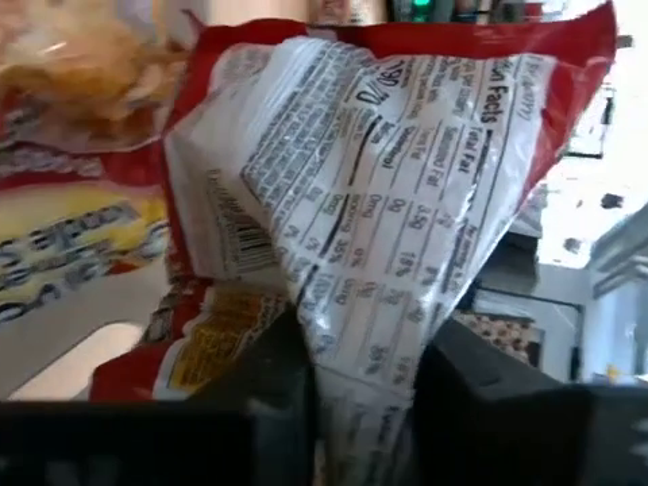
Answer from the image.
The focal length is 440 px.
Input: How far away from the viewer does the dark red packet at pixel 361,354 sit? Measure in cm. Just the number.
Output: 7.5
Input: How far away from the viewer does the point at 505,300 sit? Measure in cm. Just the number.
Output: 347.8
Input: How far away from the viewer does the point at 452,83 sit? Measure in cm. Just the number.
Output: 9.4
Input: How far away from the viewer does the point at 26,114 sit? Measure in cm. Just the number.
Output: 10.9
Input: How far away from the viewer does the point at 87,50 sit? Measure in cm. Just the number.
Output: 11.9
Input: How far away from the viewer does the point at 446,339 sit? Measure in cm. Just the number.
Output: 7.9
